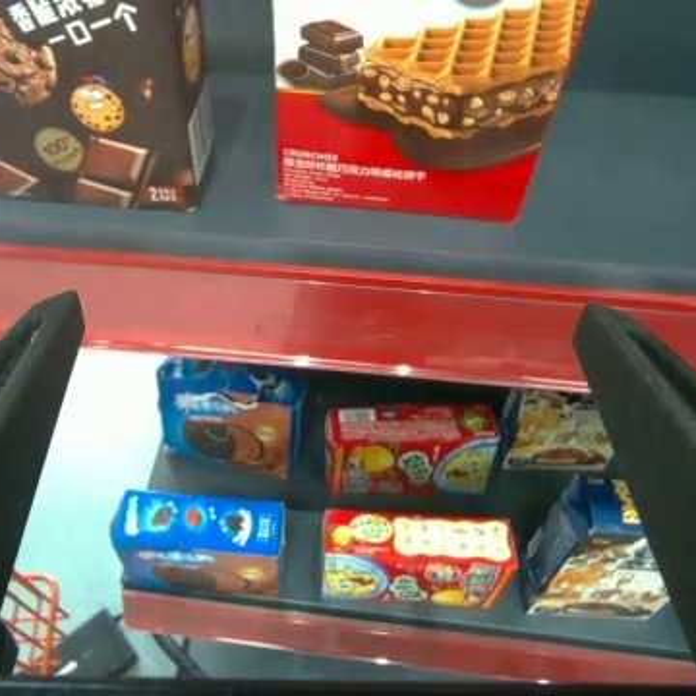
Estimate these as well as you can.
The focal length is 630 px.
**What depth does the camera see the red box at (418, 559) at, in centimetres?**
approximately 47.7 centimeters

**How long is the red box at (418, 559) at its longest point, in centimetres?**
approximately 14.2 centimeters

